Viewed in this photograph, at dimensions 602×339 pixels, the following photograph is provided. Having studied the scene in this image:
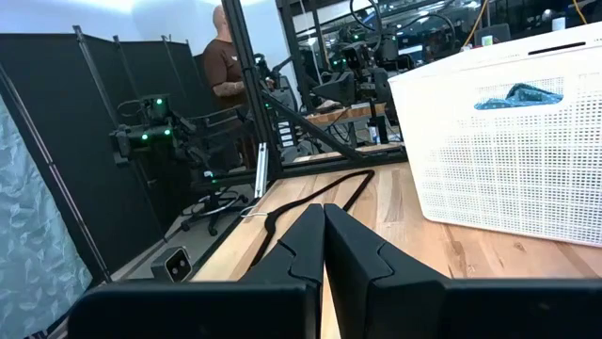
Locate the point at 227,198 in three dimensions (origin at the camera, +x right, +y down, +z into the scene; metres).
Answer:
(-0.741, 0.285, 3.123)

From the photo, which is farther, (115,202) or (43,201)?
(115,202)

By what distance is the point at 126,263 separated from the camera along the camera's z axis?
249.5 centimetres

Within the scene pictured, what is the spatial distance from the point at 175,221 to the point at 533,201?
127.76 inches

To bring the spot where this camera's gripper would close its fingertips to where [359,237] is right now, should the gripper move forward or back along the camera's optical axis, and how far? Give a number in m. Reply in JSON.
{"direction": "back", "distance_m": 0.032}

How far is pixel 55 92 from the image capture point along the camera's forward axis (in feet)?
6.944

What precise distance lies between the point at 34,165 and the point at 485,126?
246.6 cm

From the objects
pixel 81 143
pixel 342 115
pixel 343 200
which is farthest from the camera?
pixel 81 143

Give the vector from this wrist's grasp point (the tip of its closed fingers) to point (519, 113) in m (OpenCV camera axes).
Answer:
(0.223, -0.079, 0.212)

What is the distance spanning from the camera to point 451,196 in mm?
419

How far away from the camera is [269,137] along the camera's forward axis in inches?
31.55

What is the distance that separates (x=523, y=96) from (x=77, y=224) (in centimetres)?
260.6

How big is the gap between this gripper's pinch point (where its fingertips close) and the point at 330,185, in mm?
605

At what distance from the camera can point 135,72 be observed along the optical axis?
9.283 ft

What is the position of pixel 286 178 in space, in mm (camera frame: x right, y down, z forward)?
(-37, 23, 848)

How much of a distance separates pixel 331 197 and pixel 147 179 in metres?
2.651

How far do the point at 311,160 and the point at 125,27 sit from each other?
304.6 centimetres

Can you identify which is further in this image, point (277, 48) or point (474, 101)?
point (277, 48)

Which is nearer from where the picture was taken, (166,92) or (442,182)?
(442,182)

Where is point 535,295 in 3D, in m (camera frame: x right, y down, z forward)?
(0.027, 0.014, 0.035)

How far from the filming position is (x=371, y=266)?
0.063 metres

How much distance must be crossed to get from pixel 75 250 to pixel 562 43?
104.86 inches

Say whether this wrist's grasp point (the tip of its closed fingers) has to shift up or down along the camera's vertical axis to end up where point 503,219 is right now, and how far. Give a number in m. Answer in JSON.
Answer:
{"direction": "down", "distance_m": 0.044}

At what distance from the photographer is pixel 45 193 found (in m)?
1.958

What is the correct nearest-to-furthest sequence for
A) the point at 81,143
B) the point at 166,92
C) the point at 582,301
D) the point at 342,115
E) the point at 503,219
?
the point at 582,301, the point at 503,219, the point at 342,115, the point at 81,143, the point at 166,92

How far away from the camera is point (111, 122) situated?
252.1 cm

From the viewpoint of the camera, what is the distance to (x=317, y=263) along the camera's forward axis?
0.066 metres
